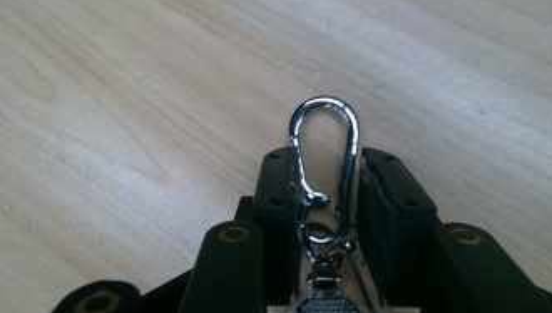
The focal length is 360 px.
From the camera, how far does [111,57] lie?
0.422 ft

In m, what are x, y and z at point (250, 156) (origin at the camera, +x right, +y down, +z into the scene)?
(-0.008, 0.000, 0.119)

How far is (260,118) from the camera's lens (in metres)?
0.12

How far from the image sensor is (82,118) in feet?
0.42

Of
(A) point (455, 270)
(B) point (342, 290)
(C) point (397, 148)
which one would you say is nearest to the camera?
(A) point (455, 270)

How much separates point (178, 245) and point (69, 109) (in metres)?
0.06

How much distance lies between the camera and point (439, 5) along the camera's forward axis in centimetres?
11.4

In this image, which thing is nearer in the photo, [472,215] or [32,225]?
[472,215]

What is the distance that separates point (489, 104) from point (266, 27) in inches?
2.96

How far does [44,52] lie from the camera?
132 mm

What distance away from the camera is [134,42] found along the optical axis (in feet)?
0.42

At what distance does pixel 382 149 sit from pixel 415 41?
3.6 cm

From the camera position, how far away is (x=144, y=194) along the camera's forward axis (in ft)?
0.40

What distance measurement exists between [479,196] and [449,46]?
48mm

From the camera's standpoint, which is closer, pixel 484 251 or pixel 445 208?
pixel 484 251

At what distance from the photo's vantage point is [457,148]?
0.11 m

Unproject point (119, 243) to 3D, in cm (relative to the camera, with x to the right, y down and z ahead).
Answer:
(-5.2, 2.9, 12.3)

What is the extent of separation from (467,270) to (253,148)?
0.07 meters

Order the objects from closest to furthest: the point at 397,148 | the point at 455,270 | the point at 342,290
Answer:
the point at 455,270 → the point at 342,290 → the point at 397,148

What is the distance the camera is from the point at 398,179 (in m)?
0.08

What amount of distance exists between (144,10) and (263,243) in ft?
0.32

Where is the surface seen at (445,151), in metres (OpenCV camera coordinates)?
(0.053, -0.002, 0.110)
